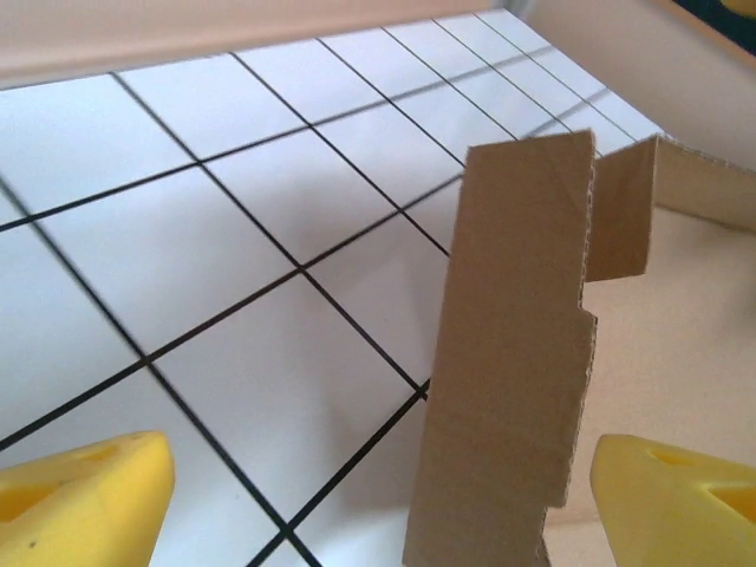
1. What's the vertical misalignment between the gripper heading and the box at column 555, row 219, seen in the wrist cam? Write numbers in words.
up: three centimetres
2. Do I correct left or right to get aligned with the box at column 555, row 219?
right
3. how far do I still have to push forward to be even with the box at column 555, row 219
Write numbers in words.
seven centimetres
